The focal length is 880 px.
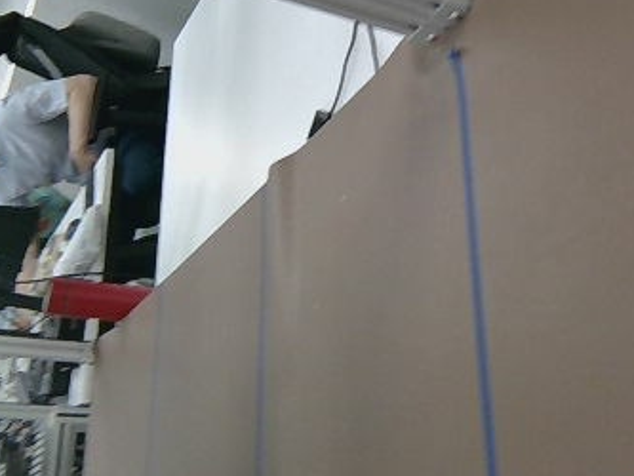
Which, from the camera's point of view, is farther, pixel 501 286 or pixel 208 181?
pixel 208 181

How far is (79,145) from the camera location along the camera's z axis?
2.908 metres

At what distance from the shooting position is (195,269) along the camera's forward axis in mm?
1211

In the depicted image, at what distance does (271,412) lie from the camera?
36.17 inches

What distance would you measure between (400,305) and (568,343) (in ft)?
0.680

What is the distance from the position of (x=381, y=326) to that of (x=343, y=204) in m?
0.146

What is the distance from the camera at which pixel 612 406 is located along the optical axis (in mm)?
487

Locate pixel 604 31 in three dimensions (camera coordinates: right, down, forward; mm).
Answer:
(180, -129, 533)

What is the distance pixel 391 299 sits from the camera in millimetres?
729

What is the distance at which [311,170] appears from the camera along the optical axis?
0.915m

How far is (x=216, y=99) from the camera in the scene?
1.623 metres

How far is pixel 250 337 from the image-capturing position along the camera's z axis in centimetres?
100.1

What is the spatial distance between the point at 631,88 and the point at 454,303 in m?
0.215

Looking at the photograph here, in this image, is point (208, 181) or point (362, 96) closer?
point (362, 96)

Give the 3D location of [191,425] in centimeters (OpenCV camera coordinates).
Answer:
(-15.7, 23.7, 113.7)

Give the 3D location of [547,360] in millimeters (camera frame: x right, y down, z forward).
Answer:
(144, 77, 543)

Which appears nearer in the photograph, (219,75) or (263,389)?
(263,389)

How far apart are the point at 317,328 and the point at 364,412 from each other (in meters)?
0.126

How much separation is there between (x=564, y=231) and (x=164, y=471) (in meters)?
0.817

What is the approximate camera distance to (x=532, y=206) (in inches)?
22.71

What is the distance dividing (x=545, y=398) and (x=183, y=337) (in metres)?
0.745

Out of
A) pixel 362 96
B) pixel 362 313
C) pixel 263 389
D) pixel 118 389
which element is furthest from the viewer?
pixel 118 389

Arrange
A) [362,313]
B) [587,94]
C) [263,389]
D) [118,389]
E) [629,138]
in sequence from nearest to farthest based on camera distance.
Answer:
[629,138], [587,94], [362,313], [263,389], [118,389]
